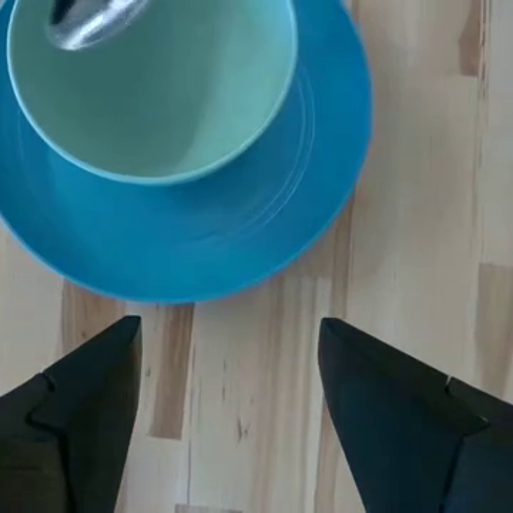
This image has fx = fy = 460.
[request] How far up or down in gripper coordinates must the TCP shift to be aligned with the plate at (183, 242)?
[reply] Down 3.5 cm
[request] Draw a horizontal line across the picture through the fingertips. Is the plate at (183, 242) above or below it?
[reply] Above
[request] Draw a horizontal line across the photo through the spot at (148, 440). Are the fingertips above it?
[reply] Yes
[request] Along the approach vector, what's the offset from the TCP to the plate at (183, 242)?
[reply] 18.8 cm
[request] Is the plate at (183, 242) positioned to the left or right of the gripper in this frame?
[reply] Left
